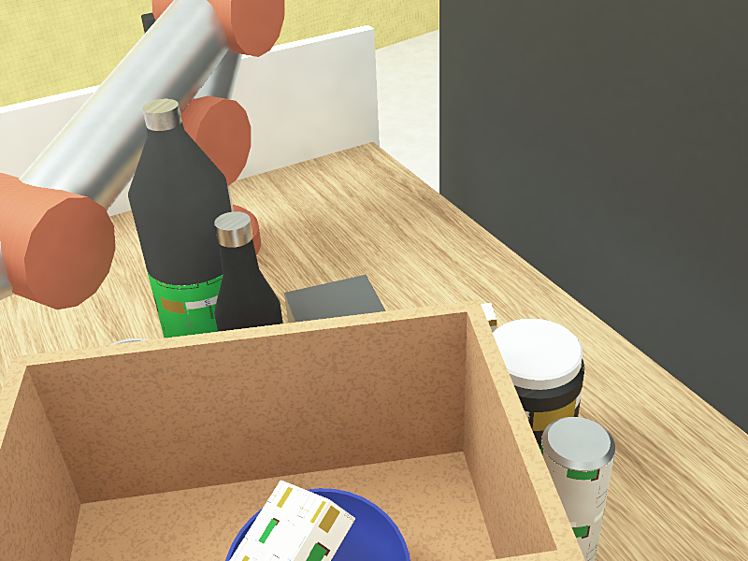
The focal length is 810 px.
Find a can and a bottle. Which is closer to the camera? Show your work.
Can: at (581, 474), depth ≈ 58.2 cm
Bottle: at (179, 222), depth ≈ 70.5 cm
Comparison: 58.2 < 70.5
Closer to the camera: can
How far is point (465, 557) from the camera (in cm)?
67.3
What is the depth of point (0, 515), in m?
0.555
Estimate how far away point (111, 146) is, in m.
0.801
